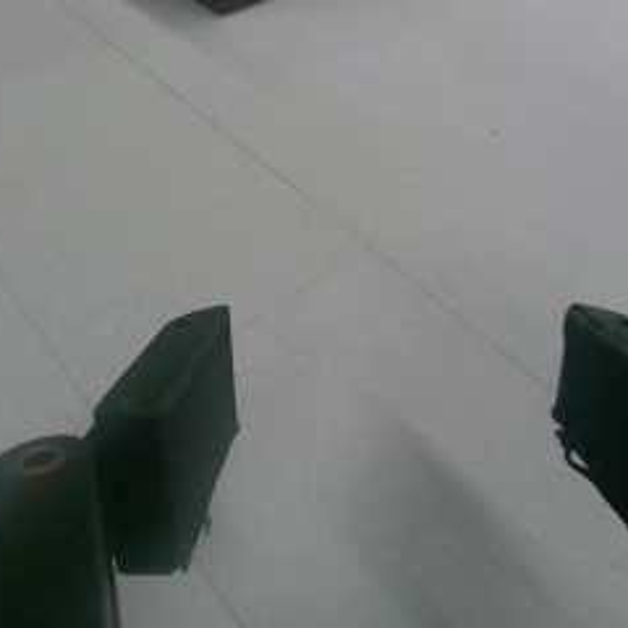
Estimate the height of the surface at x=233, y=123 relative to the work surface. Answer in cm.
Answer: 0.0
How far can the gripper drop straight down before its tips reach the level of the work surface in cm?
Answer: 3.8
